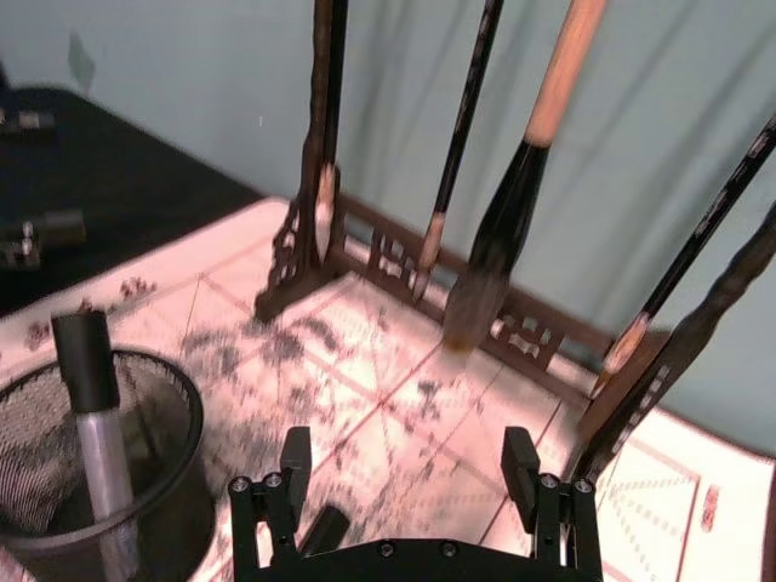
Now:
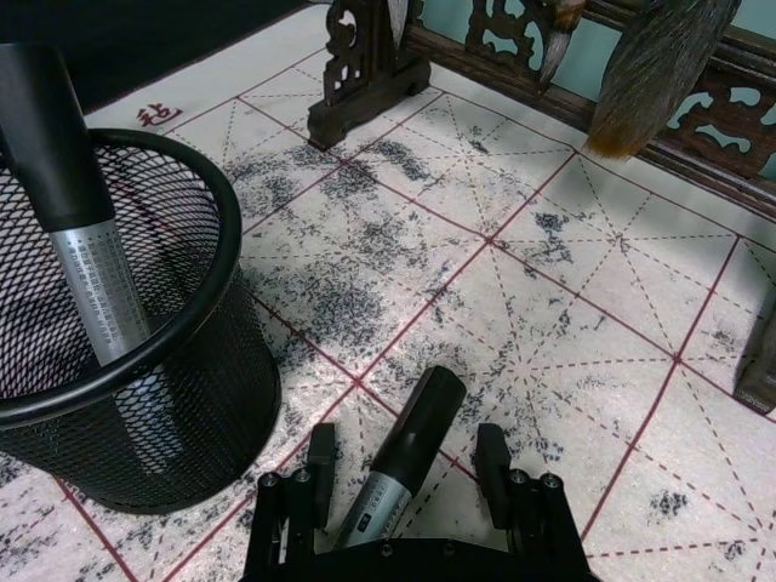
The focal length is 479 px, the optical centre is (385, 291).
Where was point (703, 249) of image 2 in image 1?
[535, 410]
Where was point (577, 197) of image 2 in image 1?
[449, 369]
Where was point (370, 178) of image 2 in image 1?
[298, 349]
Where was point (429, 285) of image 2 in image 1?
[334, 438]
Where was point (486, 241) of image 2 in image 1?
[379, 403]
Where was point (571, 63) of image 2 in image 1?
hidden
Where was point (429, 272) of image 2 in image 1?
[336, 427]
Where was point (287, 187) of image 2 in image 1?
[234, 354]
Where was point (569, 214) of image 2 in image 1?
[443, 382]
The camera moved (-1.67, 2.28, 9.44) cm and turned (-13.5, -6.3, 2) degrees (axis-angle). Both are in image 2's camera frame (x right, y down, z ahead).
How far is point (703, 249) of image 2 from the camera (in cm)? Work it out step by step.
Match in image 1: (535, 410)
Lens distortion: small
With the camera's turn undone = (535, 410) rotated by (13.5, 6.3, -2) degrees = (592, 291)
Parallax in x = 592 − 703 = -111 px
Pixels from centre = 592 − 385 = 207 px
Depth = (focal length × move right − pixels from centre × move ahead) / parallax = (479 × (-1.67) − 207 × 9.44) / (-111) = (-799.93 − 1954.08) / (-111) = -2754.01 / (-111) = 24.8 cm
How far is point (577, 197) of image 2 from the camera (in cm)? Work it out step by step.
Match in image 1: (449, 369)
Lens distortion: small
With the camera's turn undone = (449, 369) rotated by (13.5, 6.3, -2) degrees = (504, 253)
Parallax in x = 504 − 577 = -73 px
Pixels from centre = 504 − 385 = 119 px
Depth = (focal length × move right − pixels from centre × move ahead) / parallax = (479 × (-1.67) − 119 × 9.44) / (-73) = (-799.93 − 1123.36) / (-73) = -1923.29 / (-73) = 26.3 cm
